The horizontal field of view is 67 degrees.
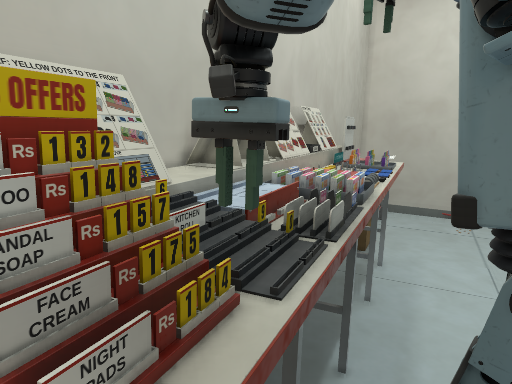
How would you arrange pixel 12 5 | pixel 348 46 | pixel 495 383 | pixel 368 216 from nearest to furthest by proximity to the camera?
pixel 495 383, pixel 12 5, pixel 368 216, pixel 348 46

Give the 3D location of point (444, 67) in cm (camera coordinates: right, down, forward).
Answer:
(218.5, -144.3, 445.0)

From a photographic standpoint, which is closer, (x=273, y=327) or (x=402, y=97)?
(x=273, y=327)

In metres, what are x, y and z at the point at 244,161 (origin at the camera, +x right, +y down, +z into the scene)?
(-0.046, -0.121, 1.527)

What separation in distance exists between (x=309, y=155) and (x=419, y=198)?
3.248 meters

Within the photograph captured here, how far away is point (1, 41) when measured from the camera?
757 mm

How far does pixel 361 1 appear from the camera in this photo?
4050 mm

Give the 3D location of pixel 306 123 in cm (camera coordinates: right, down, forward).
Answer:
(31.6, -42.9, 240.2)

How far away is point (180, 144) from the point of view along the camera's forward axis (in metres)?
1.342

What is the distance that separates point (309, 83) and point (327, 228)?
1.913 meters

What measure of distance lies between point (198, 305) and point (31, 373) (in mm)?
197

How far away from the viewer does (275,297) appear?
0.569 m

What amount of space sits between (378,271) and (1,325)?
2878mm

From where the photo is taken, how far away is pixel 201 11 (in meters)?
1.376

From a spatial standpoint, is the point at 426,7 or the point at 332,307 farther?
the point at 426,7

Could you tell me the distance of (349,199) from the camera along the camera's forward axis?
1090 mm

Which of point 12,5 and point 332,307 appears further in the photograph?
point 332,307

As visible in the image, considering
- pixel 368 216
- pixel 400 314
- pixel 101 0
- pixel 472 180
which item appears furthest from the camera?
pixel 400 314

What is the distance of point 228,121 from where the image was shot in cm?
44.7

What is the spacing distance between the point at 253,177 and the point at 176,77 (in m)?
0.940

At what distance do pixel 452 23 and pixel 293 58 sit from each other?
3068 mm

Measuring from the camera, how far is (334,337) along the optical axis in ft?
6.495

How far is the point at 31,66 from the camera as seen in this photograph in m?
0.743
